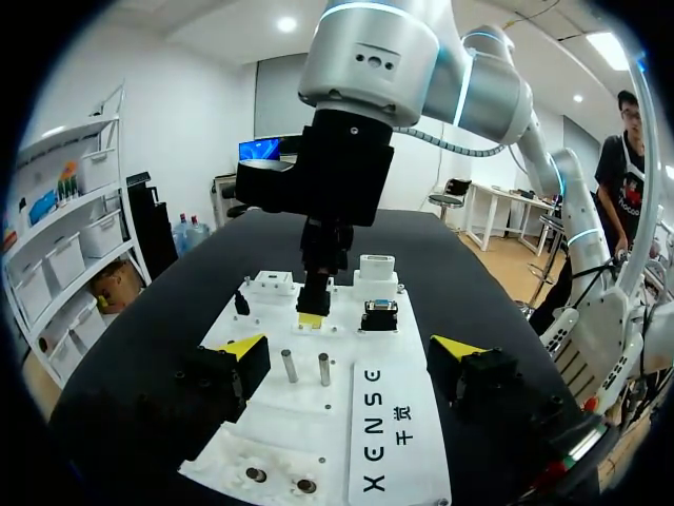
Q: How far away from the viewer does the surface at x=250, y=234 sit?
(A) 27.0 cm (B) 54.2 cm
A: (B)
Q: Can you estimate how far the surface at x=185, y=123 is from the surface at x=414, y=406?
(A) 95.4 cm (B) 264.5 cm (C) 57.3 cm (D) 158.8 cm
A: (B)
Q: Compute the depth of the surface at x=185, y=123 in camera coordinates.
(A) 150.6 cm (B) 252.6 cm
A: (A)
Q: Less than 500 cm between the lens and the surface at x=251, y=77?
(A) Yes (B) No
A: (A)
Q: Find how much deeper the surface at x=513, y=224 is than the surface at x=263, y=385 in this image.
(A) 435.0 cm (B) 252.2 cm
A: (B)
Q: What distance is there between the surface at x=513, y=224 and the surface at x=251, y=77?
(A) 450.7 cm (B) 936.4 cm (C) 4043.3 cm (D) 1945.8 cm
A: (A)
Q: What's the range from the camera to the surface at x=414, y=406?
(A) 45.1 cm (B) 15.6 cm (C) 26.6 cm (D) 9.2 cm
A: (B)
